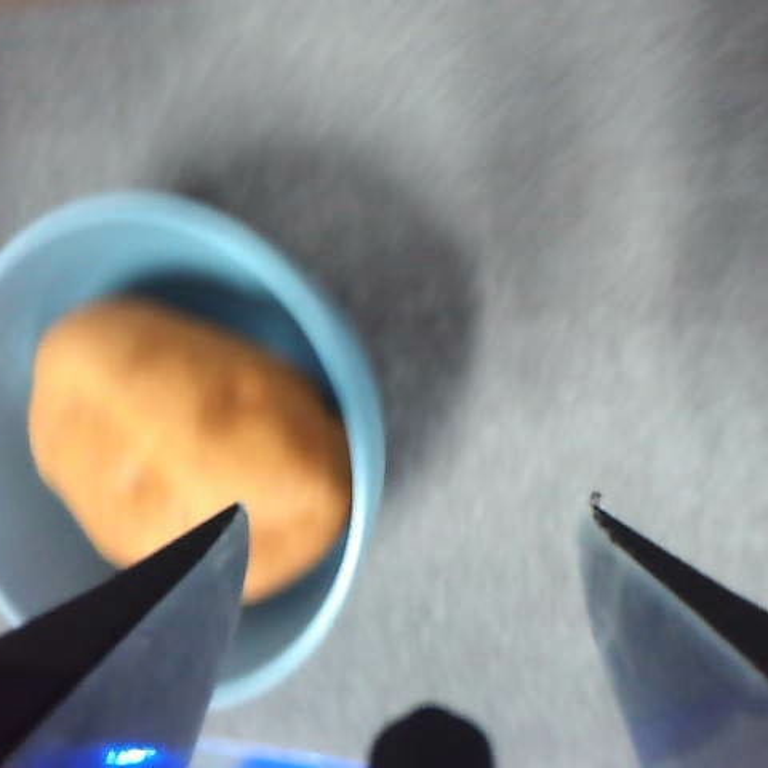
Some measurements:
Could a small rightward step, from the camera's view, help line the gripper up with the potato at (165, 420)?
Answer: no
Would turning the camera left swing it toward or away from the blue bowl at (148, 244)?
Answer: toward
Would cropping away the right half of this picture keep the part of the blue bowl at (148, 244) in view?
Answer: yes
